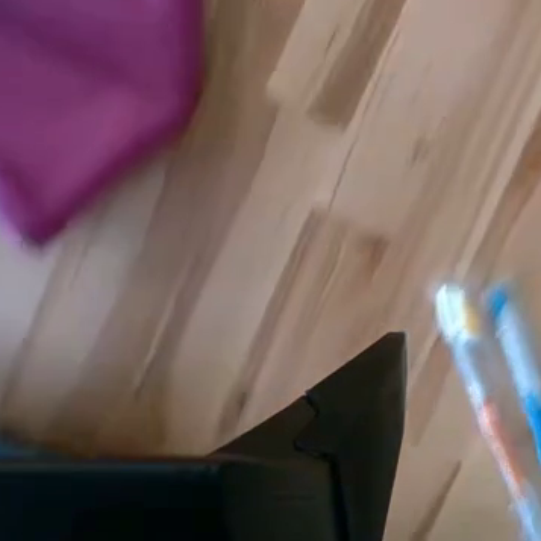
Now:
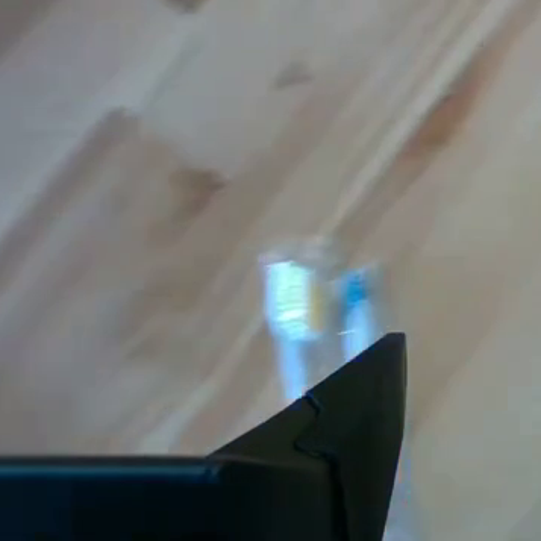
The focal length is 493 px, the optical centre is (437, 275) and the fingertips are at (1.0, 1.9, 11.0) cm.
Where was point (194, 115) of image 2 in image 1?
[360, 199]
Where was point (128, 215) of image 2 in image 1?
[332, 280]
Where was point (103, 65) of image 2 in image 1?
[300, 182]
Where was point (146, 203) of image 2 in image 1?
[342, 269]
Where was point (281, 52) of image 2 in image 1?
[407, 137]
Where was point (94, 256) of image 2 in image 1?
[317, 314]
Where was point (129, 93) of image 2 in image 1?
[318, 194]
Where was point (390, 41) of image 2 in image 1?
[485, 98]
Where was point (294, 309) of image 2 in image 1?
[457, 320]
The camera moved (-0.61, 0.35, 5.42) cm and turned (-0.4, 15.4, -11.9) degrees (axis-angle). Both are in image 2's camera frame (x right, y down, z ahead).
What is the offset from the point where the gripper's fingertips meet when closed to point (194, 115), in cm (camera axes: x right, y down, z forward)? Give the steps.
In image 1: (360, 199)
Lens distortion: small
With the camera's turn undone = (360, 199) rotated by (0.4, -15.4, 11.9) degrees = (235, 159)
Disparity in y = 159 - 115 = 44 px
Pixels from centre = 159 - 275 = -116 px
Depth = (focal length · move down - pixels from centre · move ahead) / disparity = (493 · 0.35 - (-116) · 5.42) / 44 = (172.55 - (-628.72)) / 44 = 801.27 / 44 = 18.2 cm
Right of the camera = (x - centre x) · depth / focal length = (194 - 437) · 18.2 / 493 = -9.0 cm
Down from the camera = (y - centre y) · depth / focal length = (115 - 275) · 18.2 / 493 = -5.9 cm
Offset = (right, down, depth) - fingertips = (-9.0, -5.9, 18.2) - (1.0, 1.9, 11.0) = (-10.0, -7.8, 7.2) cm
Between the fingers? no
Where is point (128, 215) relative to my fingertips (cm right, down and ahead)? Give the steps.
In image 1: (332, 280)
Lens distortion: too large to triangulate
Depth by eye ≈ 17.4 cm
Right of the camera ≈ -11.1 cm
Down from the camera ≈ -2.1 cm
Offset = (right, down, depth) - fingertips = (-11.1, -2.1, 17.4) - (1.0, 1.9, 11.0) = (-12.1, -4.0, 6.4) cm
Between the fingers? no
